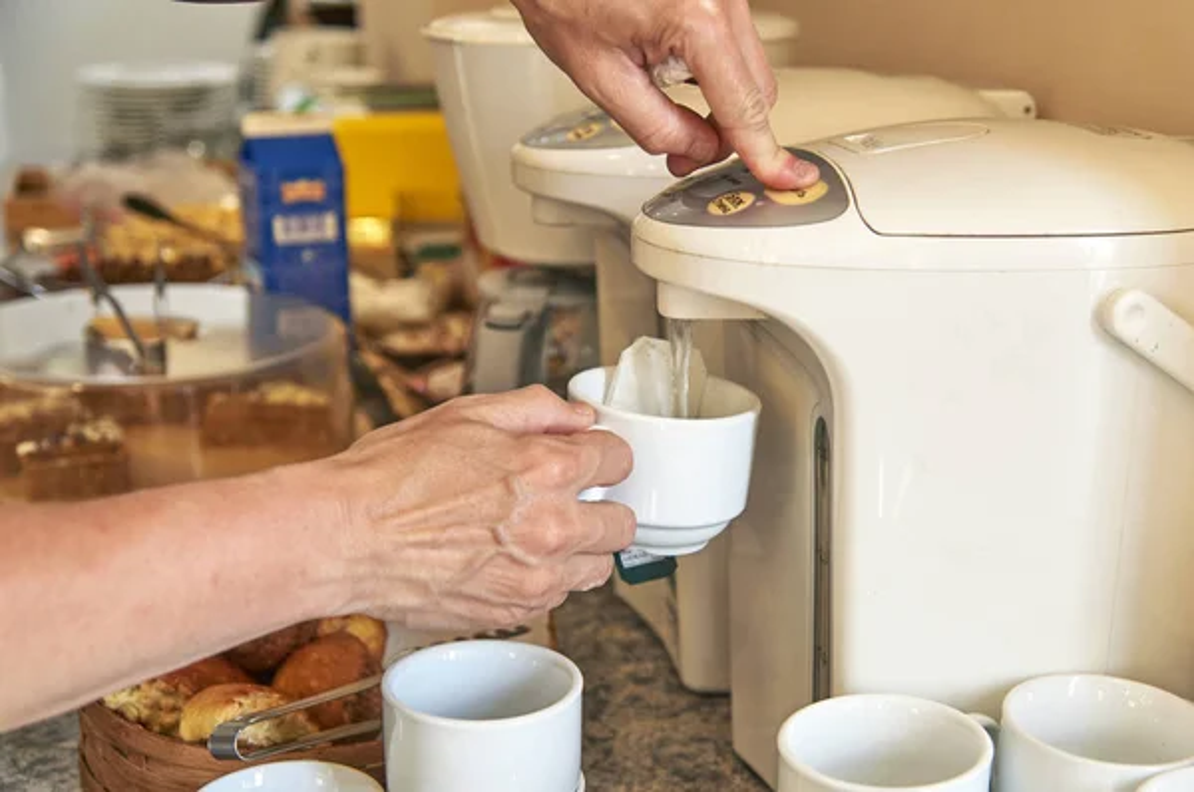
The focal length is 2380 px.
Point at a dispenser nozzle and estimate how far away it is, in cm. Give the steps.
Pixel: (699, 305)
Edge pixels: (657, 297), (765, 315)
Apparent size = sqrt((765 - 657)**2 + (315 - 297)**2) = 109 px
Physical size ~ 4.4 cm
Depth = focal length * physical size / apparent size = 2380 * 4.4 / 109 = 96.1 cm
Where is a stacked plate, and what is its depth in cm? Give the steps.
Pixel: (158, 106)
Edge pixels: (82, 110), (235, 102)
Apparent size = sqrt((235 - 82)**2 + (110 - 102)**2) = 153 px
Physical size ~ 19.6 cm
Depth = focal length * physical size / apparent size = 2380 * 19.6 / 153 = 304.9 cm
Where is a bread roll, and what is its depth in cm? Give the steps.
Pixel: (172, 693)
Edge pixels: (110, 709), (235, 667)
Apparent size = sqrt((235 - 110)**2 + (709 - 667)**2) = 132 px
Physical size ~ 5.9 cm
Depth = focal length * physical size / apparent size = 2380 * 5.9 / 132 = 106.4 cm
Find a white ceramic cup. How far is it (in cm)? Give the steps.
Pixel: (679, 464)
Edge pixels: (611, 367), (723, 530)
Apparent size = sqrt((723 - 611)**2 + (530 - 367)**2) = 198 px
Physical size ~ 8.1 cm
Depth = focal length * physical size / apparent size = 2380 * 8.1 / 198 = 97.4 cm
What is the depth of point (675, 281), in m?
0.95
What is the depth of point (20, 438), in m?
1.43
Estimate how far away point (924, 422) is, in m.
0.95
